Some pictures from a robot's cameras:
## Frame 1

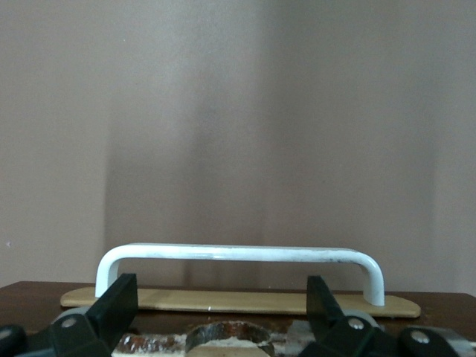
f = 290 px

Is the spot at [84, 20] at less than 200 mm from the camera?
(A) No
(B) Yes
(A) No
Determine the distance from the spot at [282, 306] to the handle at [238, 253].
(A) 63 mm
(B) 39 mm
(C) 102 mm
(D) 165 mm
(B) 39 mm
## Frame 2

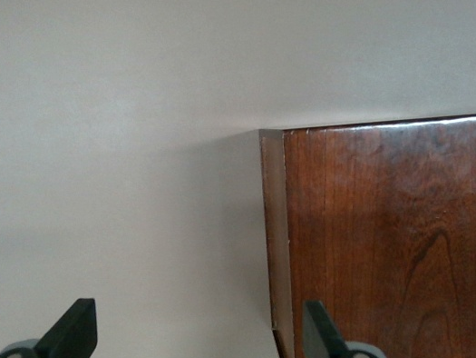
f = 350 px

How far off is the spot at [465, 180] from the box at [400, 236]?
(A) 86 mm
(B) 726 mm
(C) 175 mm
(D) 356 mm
(A) 86 mm
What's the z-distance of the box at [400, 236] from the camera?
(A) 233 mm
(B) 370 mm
(B) 370 mm
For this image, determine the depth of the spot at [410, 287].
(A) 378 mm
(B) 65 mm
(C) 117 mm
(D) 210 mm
(A) 378 mm
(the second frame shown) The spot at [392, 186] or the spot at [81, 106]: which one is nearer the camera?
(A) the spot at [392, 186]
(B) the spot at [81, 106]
(A) the spot at [392, 186]
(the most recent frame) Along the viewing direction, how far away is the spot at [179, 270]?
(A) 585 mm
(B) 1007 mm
(A) 585 mm
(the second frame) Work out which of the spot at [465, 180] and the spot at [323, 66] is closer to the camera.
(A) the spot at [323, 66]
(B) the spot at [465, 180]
(B) the spot at [465, 180]
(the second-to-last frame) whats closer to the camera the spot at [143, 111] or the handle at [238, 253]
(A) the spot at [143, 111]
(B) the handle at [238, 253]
(B) the handle at [238, 253]
